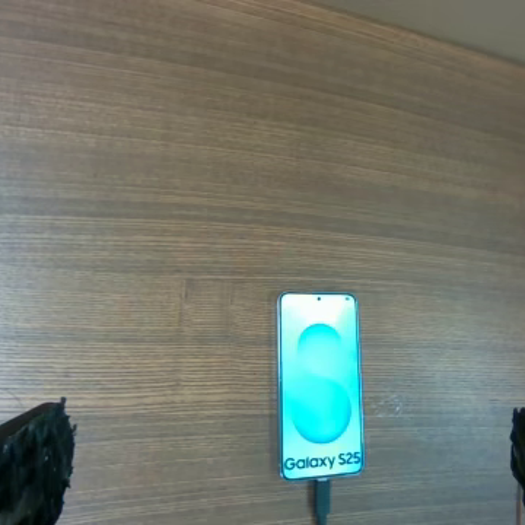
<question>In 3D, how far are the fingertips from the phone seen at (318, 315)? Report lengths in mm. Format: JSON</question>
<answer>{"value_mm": 299}</answer>
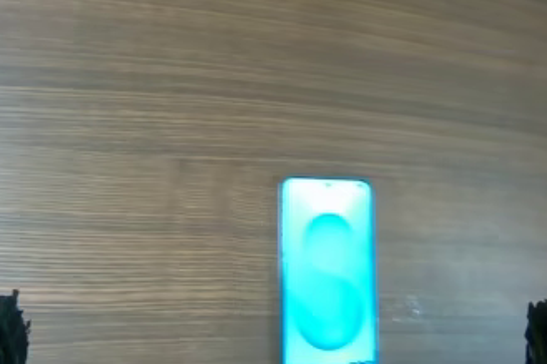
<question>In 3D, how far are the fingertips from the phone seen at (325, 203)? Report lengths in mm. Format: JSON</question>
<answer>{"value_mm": 300}</answer>
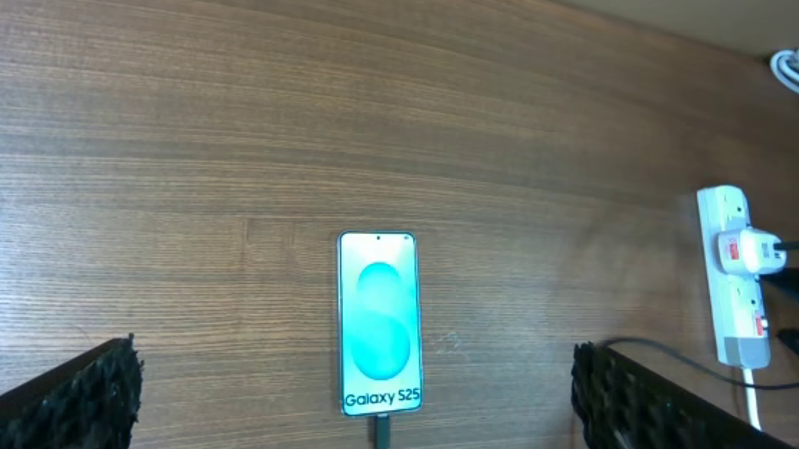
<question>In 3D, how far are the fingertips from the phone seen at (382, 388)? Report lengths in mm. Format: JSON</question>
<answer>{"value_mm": 300}</answer>
